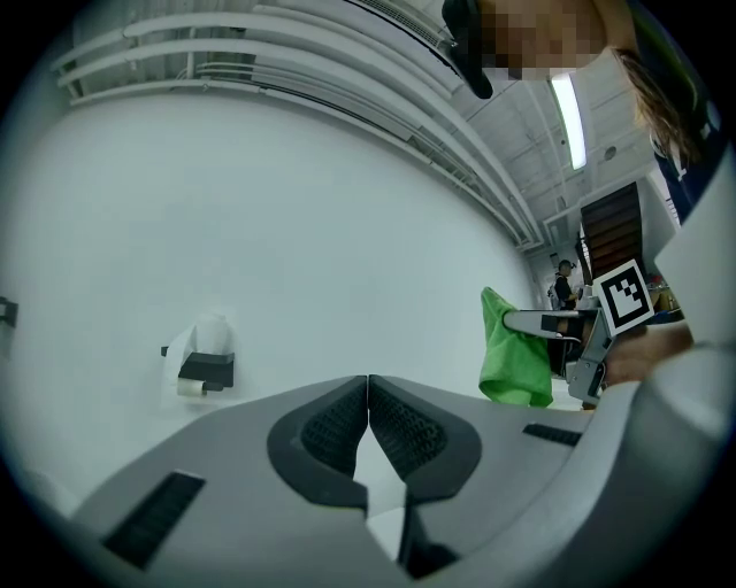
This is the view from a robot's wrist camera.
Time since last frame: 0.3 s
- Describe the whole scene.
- A fisheye view looks past a closed gripper toward a large white wall with a paper roll holder mounted on it. On the right, a person in a dark cap works with a second gripper holding a green cloth, and another person stands in the background. White pipes and a bright ceiling light are visible overhead.
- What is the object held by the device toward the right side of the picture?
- A green cloth
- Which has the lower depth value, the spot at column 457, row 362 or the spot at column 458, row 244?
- the spot at column 457, row 362
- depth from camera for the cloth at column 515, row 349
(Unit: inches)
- 8.5 inches
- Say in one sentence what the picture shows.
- A wide-angle gripper camera view shows a white wall with a paper roll on it, while a person at the right uses another gripper to hold something green.
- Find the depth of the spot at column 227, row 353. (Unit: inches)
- 16.0 inches
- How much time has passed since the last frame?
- It has been 0.3 s since the last frame.
